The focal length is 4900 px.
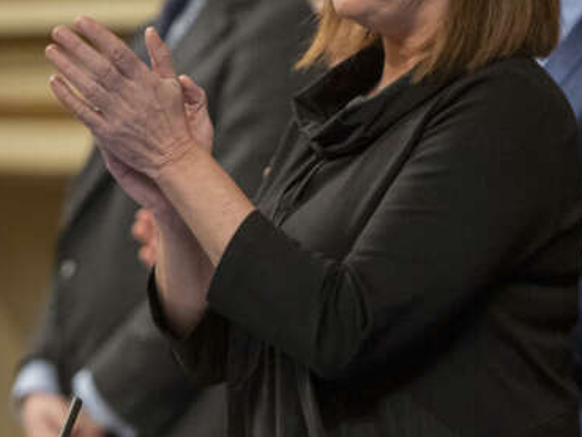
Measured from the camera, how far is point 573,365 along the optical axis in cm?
504

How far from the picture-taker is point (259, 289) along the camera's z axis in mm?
3695

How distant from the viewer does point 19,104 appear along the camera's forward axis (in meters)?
10.8

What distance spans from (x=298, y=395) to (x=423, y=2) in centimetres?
34

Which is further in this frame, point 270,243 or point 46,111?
point 46,111

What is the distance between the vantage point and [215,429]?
20.0 ft

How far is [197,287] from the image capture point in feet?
13.0

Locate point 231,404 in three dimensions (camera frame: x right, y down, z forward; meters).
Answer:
(-0.05, 0.15, 4.01)

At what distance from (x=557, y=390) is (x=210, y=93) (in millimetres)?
2361

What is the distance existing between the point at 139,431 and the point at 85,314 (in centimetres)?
32

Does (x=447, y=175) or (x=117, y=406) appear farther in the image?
(x=117, y=406)

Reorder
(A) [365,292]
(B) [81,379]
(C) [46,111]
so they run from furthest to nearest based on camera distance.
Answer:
(C) [46,111] > (B) [81,379] > (A) [365,292]

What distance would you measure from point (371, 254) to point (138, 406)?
2384mm

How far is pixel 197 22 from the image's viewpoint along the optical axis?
6.32 meters

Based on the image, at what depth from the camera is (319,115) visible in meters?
4.08

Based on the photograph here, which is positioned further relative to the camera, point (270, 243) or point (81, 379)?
point (81, 379)

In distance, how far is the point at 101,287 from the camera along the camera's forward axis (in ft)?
20.9

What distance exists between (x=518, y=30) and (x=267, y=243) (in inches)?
12.4

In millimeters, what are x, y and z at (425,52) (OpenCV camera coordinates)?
(108, -133, 3932)

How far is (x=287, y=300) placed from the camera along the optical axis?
12.1ft

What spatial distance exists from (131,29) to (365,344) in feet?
20.5

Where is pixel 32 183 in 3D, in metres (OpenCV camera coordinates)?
(-0.61, -0.08, 11.64)

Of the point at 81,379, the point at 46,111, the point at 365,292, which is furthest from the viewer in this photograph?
the point at 46,111
